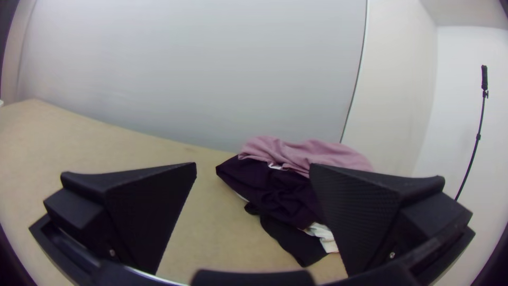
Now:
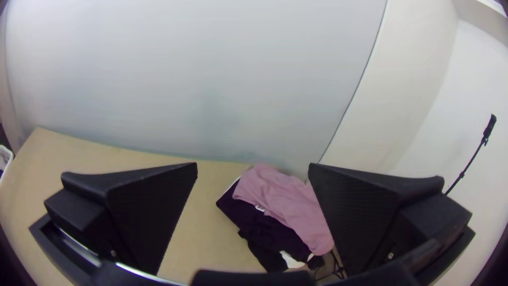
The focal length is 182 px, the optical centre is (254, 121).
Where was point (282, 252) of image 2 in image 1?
[314, 226]
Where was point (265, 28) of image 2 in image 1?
[269, 21]
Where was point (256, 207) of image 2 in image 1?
[270, 165]
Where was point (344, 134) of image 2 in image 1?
[351, 136]
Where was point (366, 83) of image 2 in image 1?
[363, 80]
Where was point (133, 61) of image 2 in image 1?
[151, 37]
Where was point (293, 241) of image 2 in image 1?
hidden
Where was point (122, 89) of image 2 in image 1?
[133, 63]
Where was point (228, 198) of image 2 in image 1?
[232, 161]
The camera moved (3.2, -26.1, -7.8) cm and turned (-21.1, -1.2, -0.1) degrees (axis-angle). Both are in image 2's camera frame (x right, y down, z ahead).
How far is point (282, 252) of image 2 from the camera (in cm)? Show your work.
Match in image 1: (314, 226)
Lens distortion: too large to triangulate
Estimated depth ≈ 36.7 cm
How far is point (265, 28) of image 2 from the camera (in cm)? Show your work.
Match in image 1: (269, 21)
Lens distortion: too large to triangulate
Estimated depth ≈ 48.4 cm
